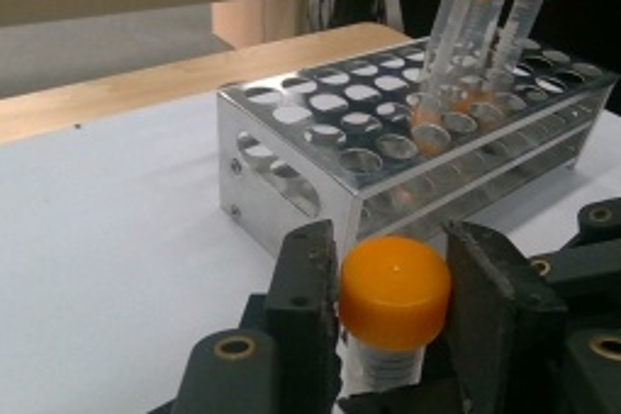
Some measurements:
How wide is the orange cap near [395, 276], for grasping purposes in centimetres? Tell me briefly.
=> My estimate is 1.8 cm.
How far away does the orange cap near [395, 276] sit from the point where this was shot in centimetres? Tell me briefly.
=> Roughly 9.0 cm from the viewpoint.
